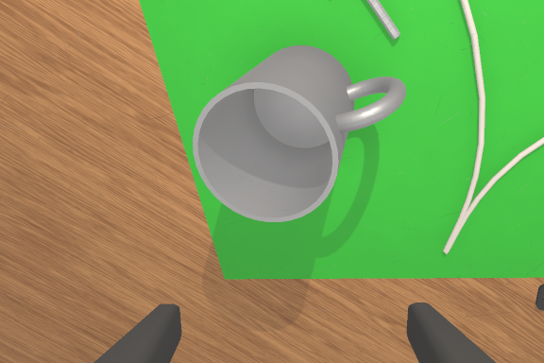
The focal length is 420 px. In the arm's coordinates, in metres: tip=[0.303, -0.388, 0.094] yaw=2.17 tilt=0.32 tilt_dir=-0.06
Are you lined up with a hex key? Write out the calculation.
Hex key: at (371, 1)
Going straight down, the gripper lands at: (332, 181)
Error right in the image ≈ 0.009 m
Error up in the image ≈ 0.079 m
Image right, in the arm's axes = (cos(yaw), sin(yaw)) = (cos(2.17), sin(2.17)) = (-0.564, 0.826)
Image up, in the arm's axes = (-sin(yaw), cos(yaw)) = (-0.826, -0.564)
Move = error right × image right + error up × image up = 0.009 × (-0.564, 0.826) + 0.079 × (-0.826, -0.564) = (-0.070, -0.037) m
New position = tip + move = (0.303, -0.388) + (-0.070, -0.037) = (0.233, -0.425) m
Distance to move = √((-0.070)² + (-0.037)²) = 0.079 m
Lined up (within 0.02 m)? 0.079 ≥ 0.02, so no
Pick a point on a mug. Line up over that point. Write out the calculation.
Mug: at (280, 136)
Going straight down, the gripper lands at: (332, 181)
Error right in the image ≈ -0.052 m
Error up in the image ≈ -0.018 m (as if seen from straight overhead; perspective puts the point's pixel above the landing spot)
Image right, in the arm's axes = (cos(yaw), sin(yaw)) = (cos(2.17), sin(2.17)) = (-0.564, 0.826)
Image up, in the arm's axes = (-sin(yaw), cos(yaw)) = (-0.826, -0.564)
Move = error right × image right + error up × image up = -0.052 × (-0.564, 0.826) + (-0.018) × (-0.826, -0.564) = (0.044, -0.033) m
New position = tip + move = (0.303, -0.388) + (0.044, -0.033) = (0.347, -0.421) m
Distance to move = √(0.044² + (-0.033)²) = 0.055 m
Lined up already (within 0.02 m)? 0.055 ≥ 0.02, so no
